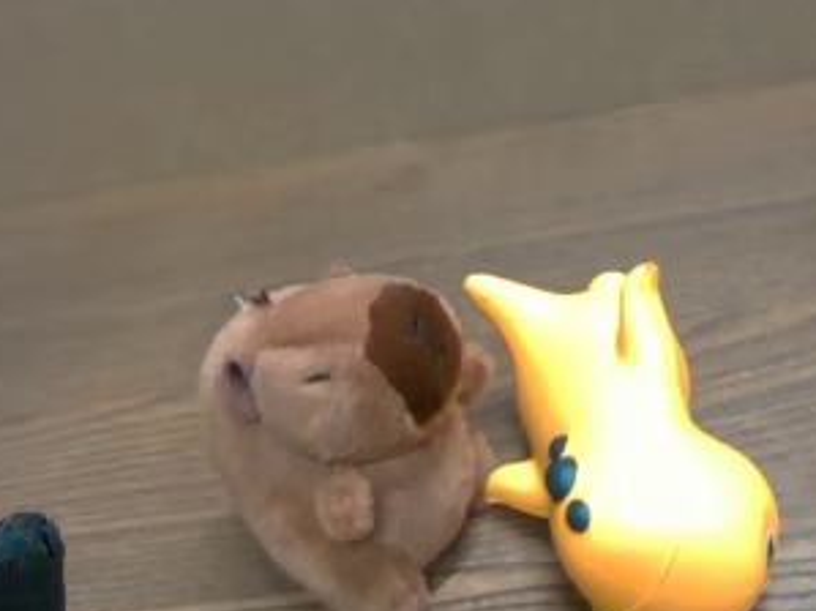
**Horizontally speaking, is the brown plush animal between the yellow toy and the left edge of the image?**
Yes.

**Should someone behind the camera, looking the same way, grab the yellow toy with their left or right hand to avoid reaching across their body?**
Right.

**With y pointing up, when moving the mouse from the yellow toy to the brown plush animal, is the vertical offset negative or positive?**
Positive.

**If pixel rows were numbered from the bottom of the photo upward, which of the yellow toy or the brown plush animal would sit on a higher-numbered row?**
The brown plush animal.

